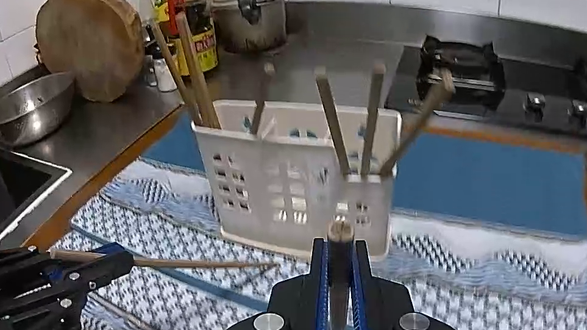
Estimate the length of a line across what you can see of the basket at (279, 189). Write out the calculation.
Real size: about 15.9 cm
Edge pixels: (288, 253), (296, 103)
Size in pixels = sqrt((296 - 288)^2 + (253 - 103)^2) = 150 px
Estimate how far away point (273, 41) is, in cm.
104.2
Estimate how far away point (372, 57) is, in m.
0.995
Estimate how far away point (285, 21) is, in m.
1.153
